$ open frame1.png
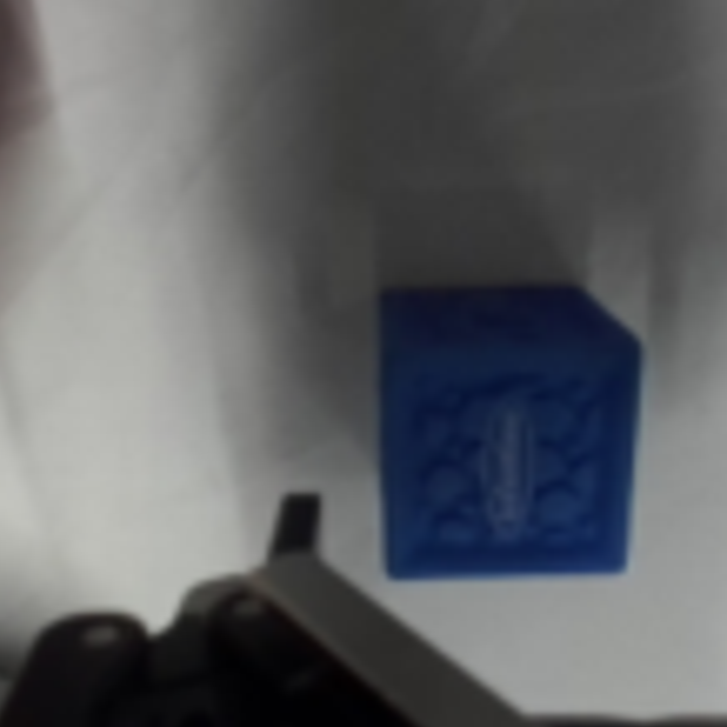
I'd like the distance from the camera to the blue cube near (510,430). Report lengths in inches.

6.6 in

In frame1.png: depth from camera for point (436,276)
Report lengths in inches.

8.0 in

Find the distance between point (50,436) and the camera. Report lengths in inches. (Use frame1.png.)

8.6 in

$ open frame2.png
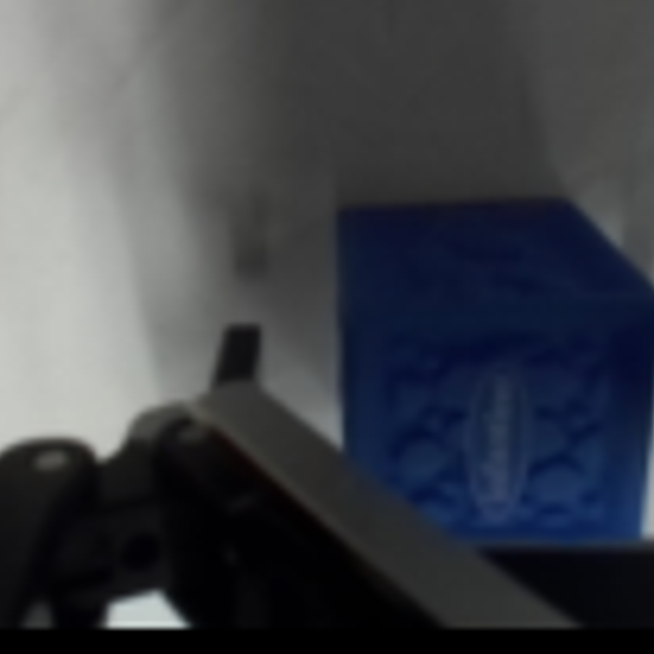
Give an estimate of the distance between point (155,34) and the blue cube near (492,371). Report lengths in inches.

3.7 in

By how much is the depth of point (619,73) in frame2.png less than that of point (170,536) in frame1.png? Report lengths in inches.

2.9 in

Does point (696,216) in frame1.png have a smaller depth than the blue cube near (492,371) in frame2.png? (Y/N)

N

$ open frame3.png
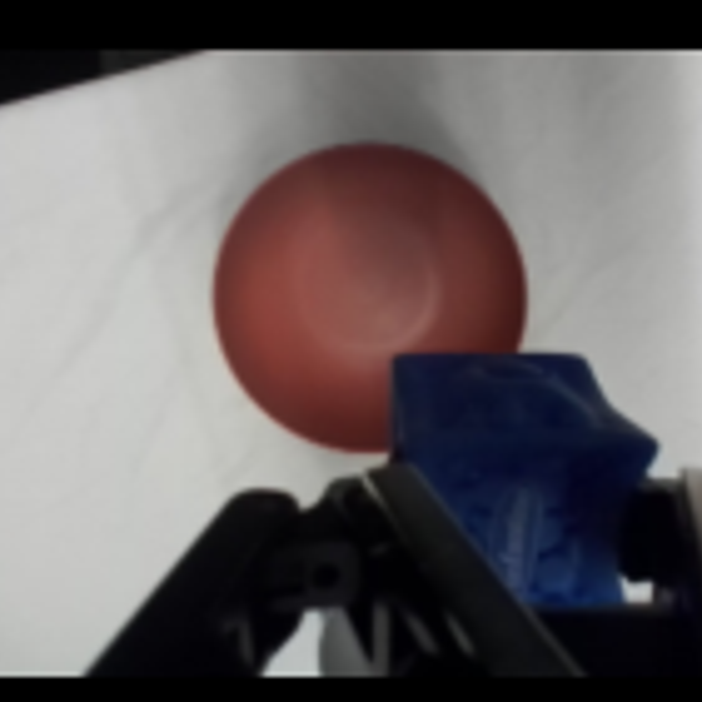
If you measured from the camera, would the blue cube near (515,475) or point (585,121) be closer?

The blue cube near (515,475)

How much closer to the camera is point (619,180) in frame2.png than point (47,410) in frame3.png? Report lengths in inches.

9.9 in

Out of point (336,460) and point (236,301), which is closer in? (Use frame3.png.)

Point (236,301)

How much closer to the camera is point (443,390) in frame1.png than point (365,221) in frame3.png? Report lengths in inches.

8.2 in

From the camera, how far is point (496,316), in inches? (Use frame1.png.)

7.2 in

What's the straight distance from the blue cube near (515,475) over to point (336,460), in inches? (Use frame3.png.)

11.8 in

